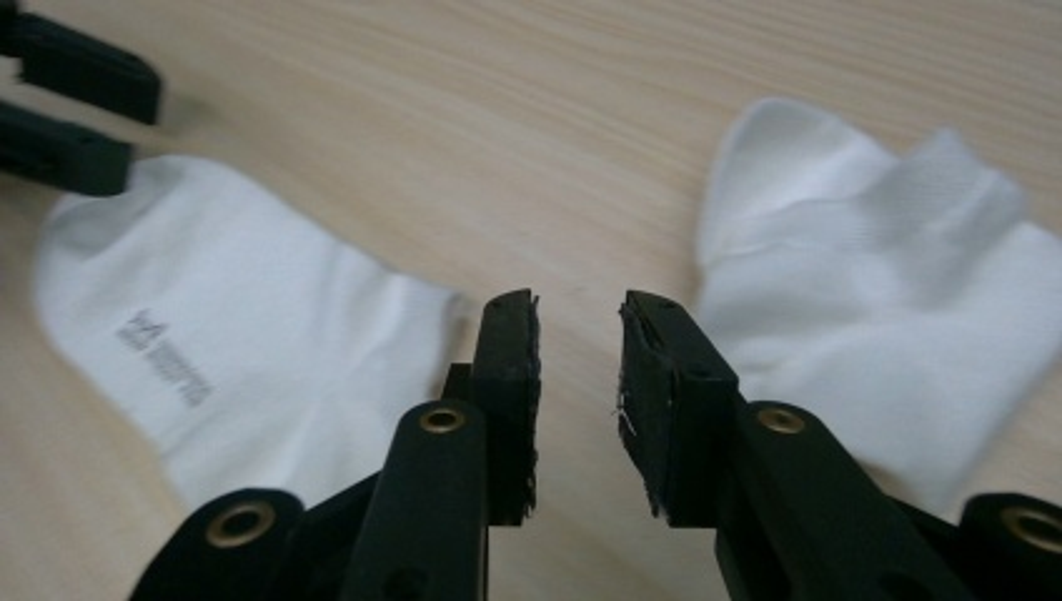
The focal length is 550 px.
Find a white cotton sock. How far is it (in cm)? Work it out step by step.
Location: (256, 341)
Edge pixels: (160, 452), (293, 211)
Size in pixels = sqrt((293 - 160)^2 + (452 - 211)^2) = 275 px
Actual size: about 8.5 cm
Depth = focal length * actual size / size in pixels = 550 * 8.5 / 275 = 17.0 cm
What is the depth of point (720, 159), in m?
0.166
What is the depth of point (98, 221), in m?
0.197
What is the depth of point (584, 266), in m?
0.168
